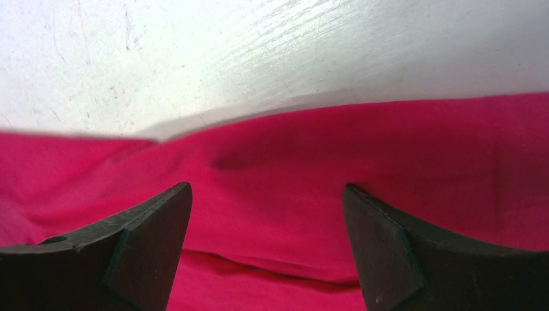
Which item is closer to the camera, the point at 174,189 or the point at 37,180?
the point at 174,189

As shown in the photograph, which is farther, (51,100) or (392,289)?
(51,100)

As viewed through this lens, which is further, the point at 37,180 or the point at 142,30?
the point at 37,180

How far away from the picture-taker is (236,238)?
17.9 centimetres

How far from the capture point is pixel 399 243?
0.085 metres

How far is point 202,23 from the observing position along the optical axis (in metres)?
0.132

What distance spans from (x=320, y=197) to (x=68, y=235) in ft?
0.364

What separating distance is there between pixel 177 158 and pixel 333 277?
122 mm

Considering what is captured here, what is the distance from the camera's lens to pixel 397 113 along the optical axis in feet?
0.392

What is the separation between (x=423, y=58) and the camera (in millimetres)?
108

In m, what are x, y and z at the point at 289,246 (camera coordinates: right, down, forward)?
(0.010, 0.055, 0.169)

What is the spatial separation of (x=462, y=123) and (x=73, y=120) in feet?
0.768

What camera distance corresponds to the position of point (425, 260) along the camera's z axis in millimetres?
72

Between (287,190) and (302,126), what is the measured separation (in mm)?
39

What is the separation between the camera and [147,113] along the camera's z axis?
171 mm

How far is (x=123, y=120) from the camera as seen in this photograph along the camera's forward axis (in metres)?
0.180

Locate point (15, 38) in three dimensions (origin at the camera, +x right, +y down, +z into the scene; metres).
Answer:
(-0.165, -0.075, 0.179)
